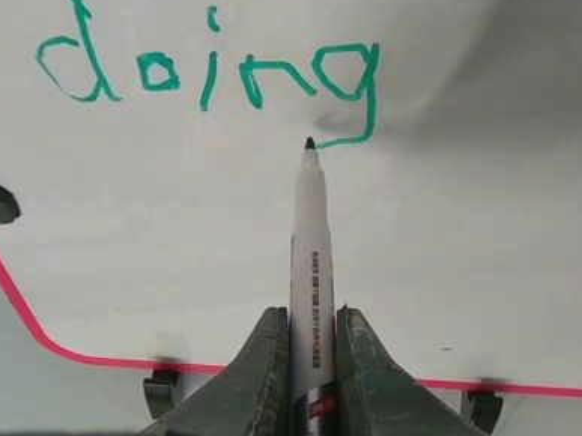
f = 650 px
From the camera's point of view, is the spot at pixel (433, 45) or the spot at pixel (191, 200) farther away?
Answer:
The spot at pixel (191, 200).
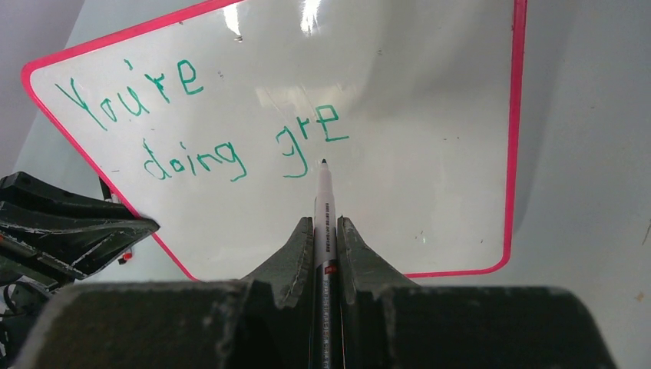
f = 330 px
From the camera's point of view, is the spot at pixel (556, 29) or the spot at pixel (2, 247) farther away?
Answer:
The spot at pixel (556, 29).
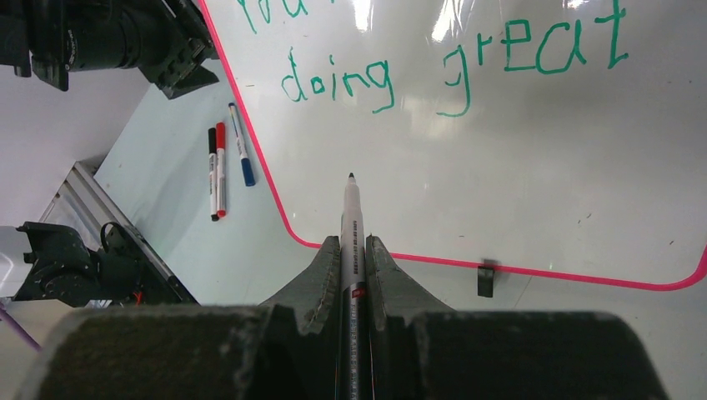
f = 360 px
From the camera's point of view, is the spot at pixel (311, 68) or the spot at pixel (314, 280) farther away?
Answer:
The spot at pixel (311, 68).
